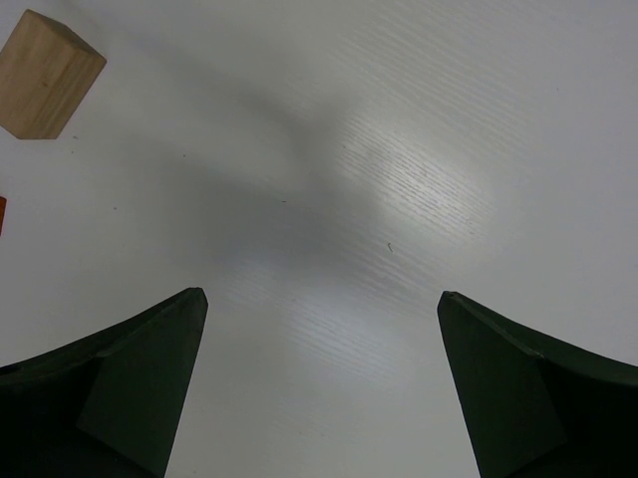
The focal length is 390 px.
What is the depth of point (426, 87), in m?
0.230
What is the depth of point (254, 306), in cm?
26.5
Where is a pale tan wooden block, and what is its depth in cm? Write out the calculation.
Pixel: (50, 67)
Edges: (6, 128), (70, 30)
Size in pixels = √((70 − 6)² + (128 − 30)²) = 117 px
True size ≈ 6.3 cm
Depth = focal length × true size / size in pixels = 390 × 6.3 / 117 = 21.0 cm
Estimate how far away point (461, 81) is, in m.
0.229
